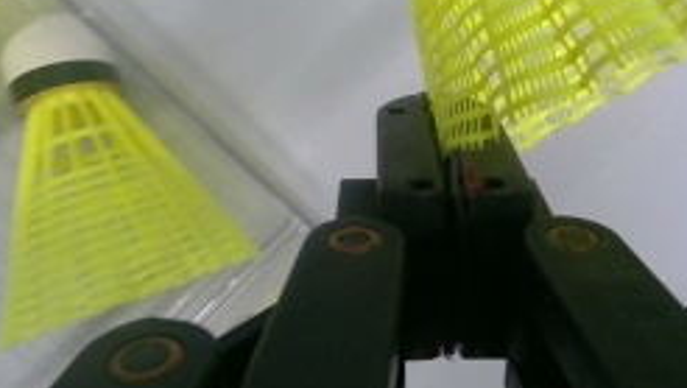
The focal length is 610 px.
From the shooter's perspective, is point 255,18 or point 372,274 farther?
point 255,18

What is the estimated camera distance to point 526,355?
82mm

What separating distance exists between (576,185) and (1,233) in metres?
0.188

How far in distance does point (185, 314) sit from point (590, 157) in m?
0.149

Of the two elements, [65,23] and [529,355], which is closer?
[529,355]

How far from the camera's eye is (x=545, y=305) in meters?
0.071

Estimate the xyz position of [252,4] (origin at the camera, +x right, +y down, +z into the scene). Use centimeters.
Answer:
(-2.7, -5.8, 18.5)

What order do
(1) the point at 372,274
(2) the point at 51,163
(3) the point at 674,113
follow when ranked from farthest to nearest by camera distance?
(3) the point at 674,113 > (2) the point at 51,163 > (1) the point at 372,274

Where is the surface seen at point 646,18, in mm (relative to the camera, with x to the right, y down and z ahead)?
(41, -24, 78)

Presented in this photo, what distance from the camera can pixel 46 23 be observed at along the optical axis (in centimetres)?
15.9

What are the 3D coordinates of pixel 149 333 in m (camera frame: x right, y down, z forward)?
(-0.020, 0.015, 0.067)

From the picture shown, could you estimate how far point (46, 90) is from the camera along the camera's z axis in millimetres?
154

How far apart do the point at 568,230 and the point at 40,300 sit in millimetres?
134

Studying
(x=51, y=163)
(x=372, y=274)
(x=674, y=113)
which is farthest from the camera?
(x=674, y=113)

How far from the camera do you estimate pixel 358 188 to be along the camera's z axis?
0.332 ft

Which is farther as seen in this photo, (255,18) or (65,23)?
(255,18)

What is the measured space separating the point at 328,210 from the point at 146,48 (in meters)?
0.074

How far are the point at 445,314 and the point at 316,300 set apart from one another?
0.028 meters

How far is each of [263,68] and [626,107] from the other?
0.127 metres

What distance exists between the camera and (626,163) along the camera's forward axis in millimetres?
211

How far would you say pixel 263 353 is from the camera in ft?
0.201

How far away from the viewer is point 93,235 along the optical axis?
16.0 cm

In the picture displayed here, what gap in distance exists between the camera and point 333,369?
0.059 m
